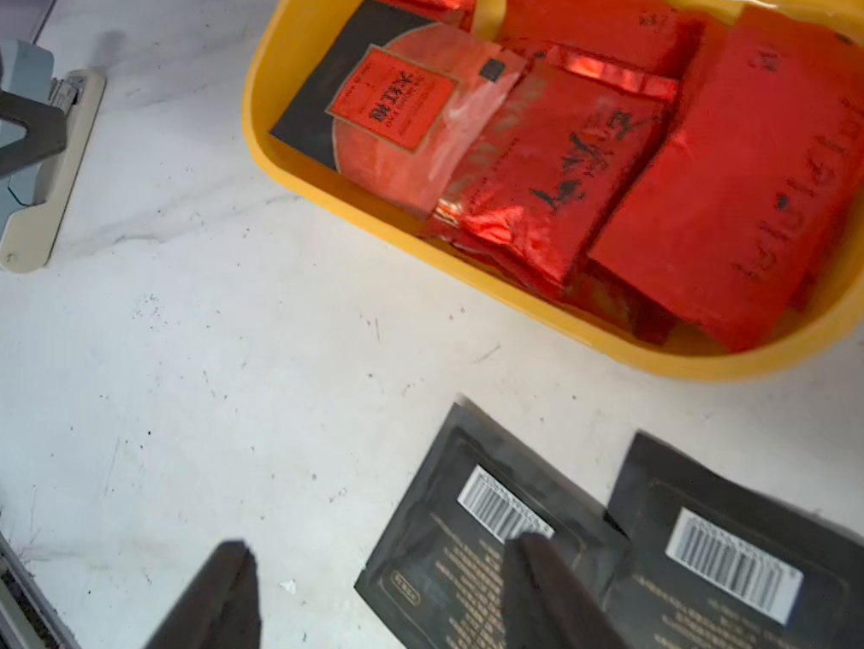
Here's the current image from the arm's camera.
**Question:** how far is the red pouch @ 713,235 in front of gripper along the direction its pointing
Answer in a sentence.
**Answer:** Counting only the direction the gripper points, the red pouch @ 713,235 is ahead of the jaw tips by 10.0 centimetres.

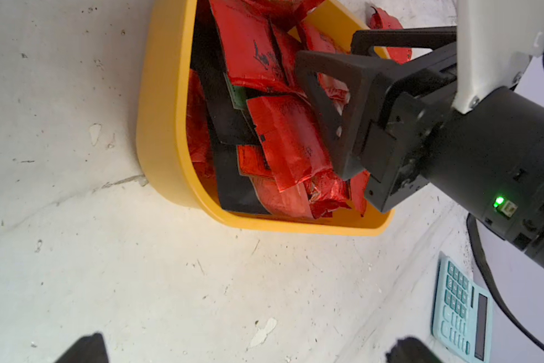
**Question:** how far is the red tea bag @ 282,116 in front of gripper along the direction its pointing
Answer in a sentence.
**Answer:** Counting only the direction the gripper points, the red tea bag @ 282,116 is ahead of the jaw tips by 15.2 centimetres.

